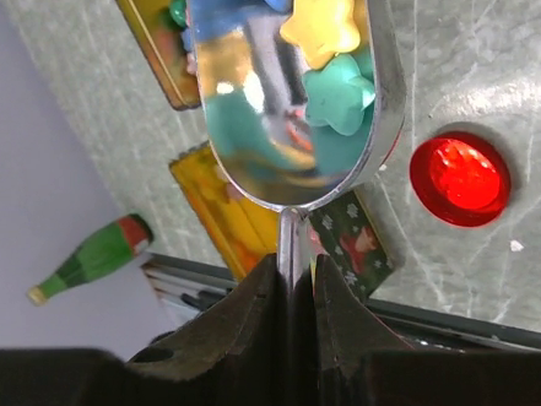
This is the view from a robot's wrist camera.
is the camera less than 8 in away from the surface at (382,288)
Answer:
No.
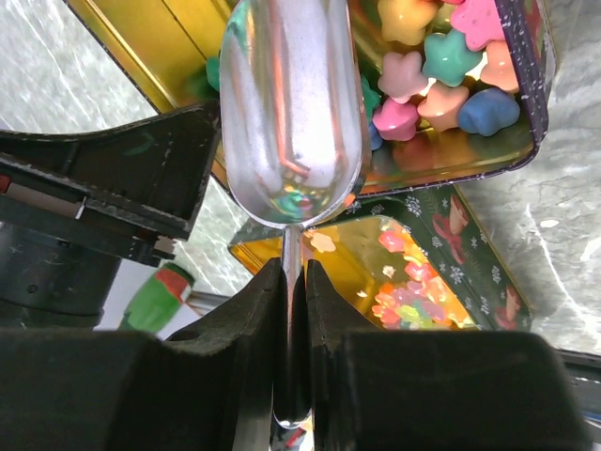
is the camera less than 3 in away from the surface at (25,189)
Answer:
No.
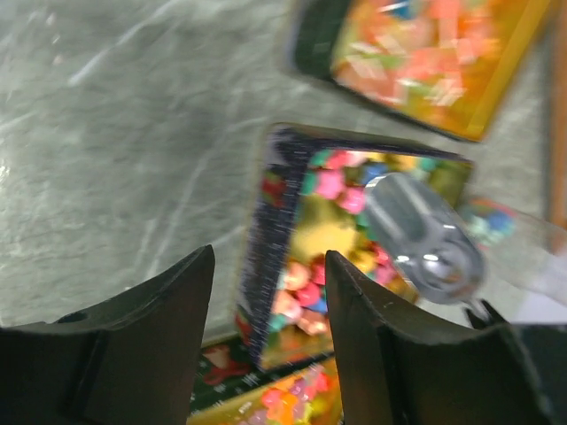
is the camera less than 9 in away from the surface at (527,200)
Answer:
No.
